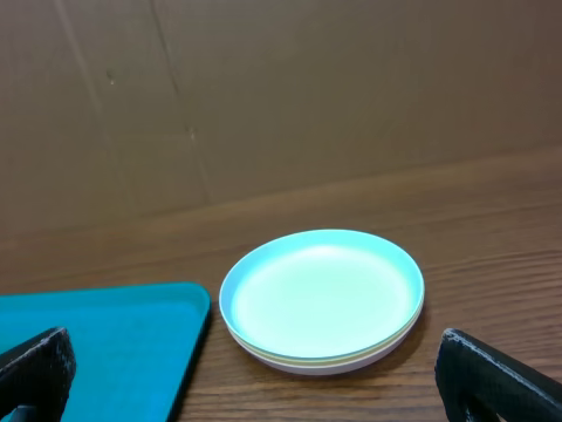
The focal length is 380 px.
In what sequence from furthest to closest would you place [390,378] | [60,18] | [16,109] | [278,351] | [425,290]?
[16,109] > [60,18] > [425,290] > [278,351] > [390,378]

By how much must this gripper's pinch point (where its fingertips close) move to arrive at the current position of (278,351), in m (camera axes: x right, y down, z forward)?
(0.004, 0.081, 0.221)

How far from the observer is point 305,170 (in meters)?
0.611

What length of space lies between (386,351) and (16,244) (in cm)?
66.6

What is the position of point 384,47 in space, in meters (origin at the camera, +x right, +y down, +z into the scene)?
(0.141, -0.224, 0.529)

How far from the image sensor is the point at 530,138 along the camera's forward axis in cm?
57.7

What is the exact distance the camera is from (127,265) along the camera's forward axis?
0.503 meters

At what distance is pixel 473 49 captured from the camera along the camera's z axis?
52.7 centimetres

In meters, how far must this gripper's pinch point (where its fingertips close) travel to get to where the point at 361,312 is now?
0.261

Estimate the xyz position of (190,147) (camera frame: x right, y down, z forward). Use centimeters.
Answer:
(-14.6, -10.2, 60.1)

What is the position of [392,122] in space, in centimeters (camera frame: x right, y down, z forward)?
(16.4, -13.1, 57.3)

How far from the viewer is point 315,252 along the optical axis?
42.4 cm

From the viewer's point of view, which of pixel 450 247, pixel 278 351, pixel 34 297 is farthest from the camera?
pixel 34 297

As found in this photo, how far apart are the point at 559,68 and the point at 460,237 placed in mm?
308

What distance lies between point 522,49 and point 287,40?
1.027ft

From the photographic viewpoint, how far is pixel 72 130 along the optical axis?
593 mm

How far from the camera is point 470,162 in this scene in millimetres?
574

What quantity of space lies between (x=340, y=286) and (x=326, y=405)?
0.122 meters

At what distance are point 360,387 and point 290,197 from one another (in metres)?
0.348

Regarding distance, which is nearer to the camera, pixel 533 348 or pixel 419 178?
pixel 533 348

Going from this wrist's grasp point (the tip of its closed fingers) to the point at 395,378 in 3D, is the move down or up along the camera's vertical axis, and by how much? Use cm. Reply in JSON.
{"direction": "down", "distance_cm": 8.7}

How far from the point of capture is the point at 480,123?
57.0 cm

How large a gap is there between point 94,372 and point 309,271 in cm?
22.8

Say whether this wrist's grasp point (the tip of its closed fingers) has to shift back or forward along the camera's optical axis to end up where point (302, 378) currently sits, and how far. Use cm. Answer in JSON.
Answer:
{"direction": "forward", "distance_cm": 20.1}

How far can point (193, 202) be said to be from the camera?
642 millimetres

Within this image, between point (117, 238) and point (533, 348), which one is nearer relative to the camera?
point (533, 348)

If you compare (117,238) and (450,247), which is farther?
(117,238)
